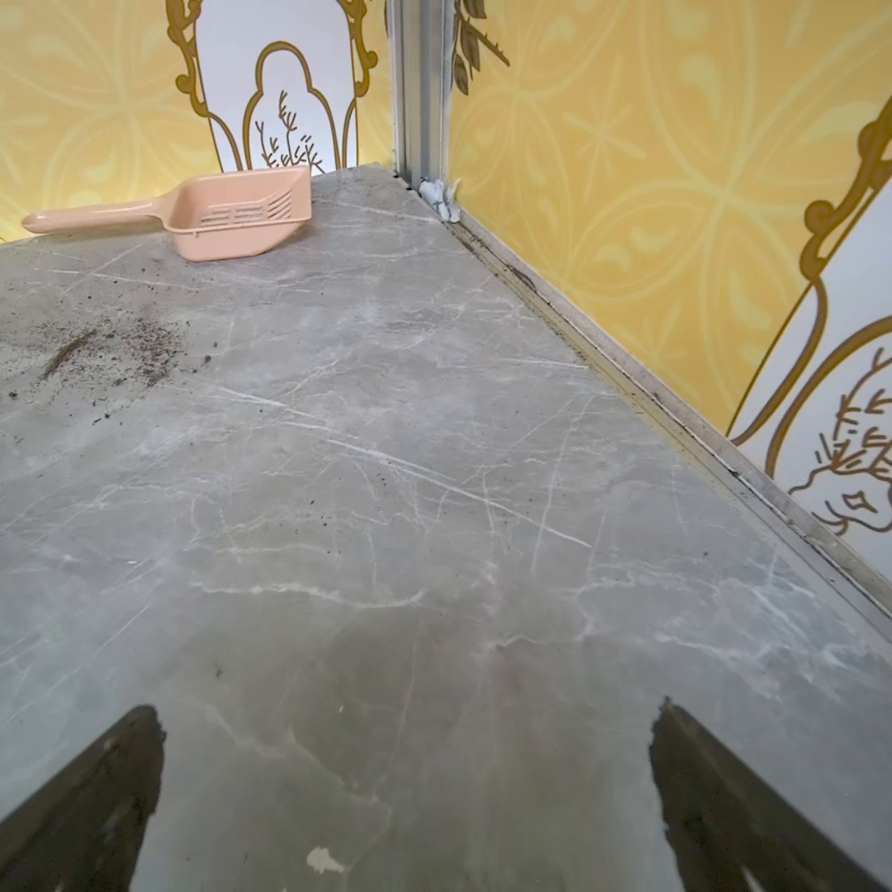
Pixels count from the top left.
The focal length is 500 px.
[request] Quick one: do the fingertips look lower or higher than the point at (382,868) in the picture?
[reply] higher
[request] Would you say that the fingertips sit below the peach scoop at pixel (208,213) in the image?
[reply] yes
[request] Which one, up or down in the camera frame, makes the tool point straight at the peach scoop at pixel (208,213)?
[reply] up
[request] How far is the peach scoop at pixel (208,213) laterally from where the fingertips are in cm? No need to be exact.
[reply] left by 14 centimeters
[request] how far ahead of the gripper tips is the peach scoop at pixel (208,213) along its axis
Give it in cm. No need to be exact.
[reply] 33 centimeters
